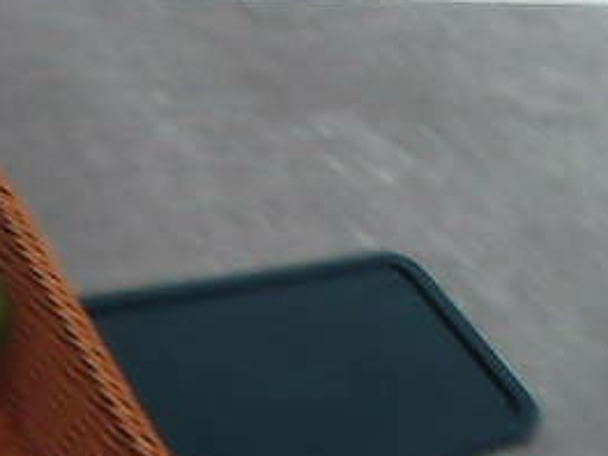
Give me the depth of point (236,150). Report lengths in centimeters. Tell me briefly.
Relative to the camera, point (236,150) sits at a depth of 75 centimeters.
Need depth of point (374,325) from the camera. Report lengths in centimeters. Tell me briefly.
The camera sees point (374,325) at a depth of 63 centimeters.
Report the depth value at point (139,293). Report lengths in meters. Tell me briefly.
The distance from the camera to point (139,293) is 0.59 meters.
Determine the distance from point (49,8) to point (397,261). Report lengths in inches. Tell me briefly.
A string stretched from point (49,8) to point (397,261) would measure 14 inches.
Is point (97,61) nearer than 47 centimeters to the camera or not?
No.
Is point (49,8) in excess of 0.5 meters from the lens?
Yes.
